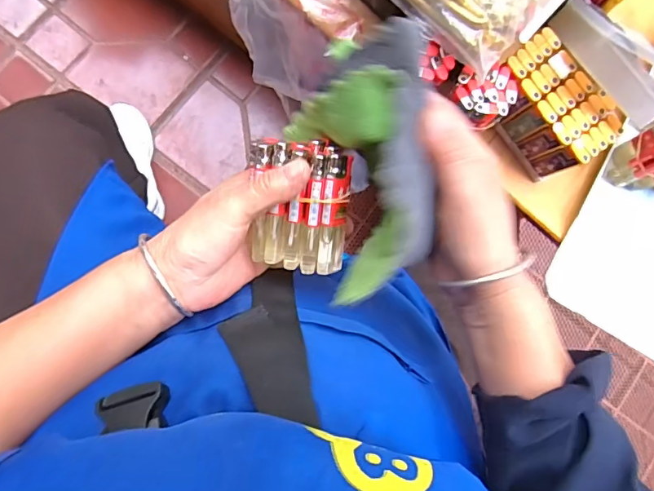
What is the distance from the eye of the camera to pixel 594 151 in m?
0.434

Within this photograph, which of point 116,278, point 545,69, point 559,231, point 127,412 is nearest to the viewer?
point 127,412

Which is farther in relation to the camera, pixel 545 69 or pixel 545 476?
pixel 545 69

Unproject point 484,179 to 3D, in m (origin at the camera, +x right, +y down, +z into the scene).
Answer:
(0.089, -0.037, 0.265)

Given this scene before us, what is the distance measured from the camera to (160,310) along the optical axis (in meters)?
0.301

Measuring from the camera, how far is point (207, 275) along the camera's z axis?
30.3 cm

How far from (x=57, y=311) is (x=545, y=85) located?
1.419 ft

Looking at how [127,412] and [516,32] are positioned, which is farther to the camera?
[516,32]

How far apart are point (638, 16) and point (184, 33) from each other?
83.2 cm

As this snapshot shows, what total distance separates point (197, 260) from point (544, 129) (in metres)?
0.344

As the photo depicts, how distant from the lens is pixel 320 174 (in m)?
0.298

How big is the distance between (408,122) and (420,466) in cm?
16.8

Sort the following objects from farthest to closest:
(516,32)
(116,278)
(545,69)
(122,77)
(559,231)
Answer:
1. (122,77)
2. (559,231)
3. (545,69)
4. (516,32)
5. (116,278)

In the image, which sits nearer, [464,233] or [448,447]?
[464,233]

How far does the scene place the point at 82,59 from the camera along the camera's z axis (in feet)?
3.259

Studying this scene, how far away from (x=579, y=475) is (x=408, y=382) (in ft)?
0.370

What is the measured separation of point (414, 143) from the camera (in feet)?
0.843

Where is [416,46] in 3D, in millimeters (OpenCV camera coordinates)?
(52, -116, 276)

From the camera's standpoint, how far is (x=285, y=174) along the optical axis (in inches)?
11.23

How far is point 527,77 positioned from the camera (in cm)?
43.3

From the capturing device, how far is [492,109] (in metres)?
0.427

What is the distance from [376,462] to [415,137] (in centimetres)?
16.3

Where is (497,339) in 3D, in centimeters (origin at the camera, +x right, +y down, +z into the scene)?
(10.5, 5.8, 28.7)
